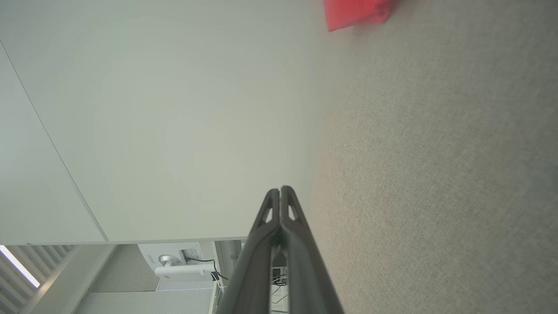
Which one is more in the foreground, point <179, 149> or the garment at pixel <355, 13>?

the garment at pixel <355, 13>

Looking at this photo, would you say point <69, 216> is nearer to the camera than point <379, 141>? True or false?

false

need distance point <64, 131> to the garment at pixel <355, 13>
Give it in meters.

about 0.845 metres

